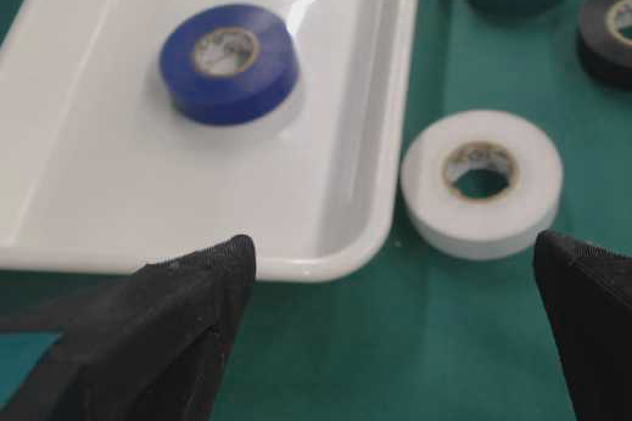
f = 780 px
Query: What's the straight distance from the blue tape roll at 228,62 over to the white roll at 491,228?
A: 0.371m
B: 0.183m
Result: B
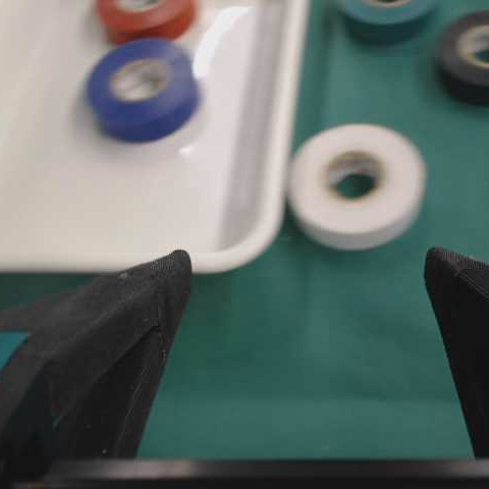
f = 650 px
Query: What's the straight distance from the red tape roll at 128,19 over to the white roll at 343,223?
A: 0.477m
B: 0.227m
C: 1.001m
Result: B
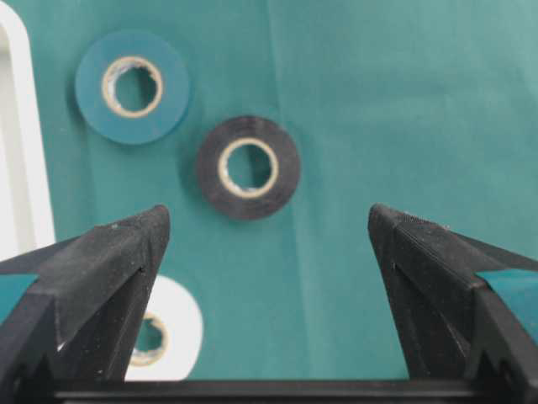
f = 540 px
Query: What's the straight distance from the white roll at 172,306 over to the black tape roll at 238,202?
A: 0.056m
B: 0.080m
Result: B
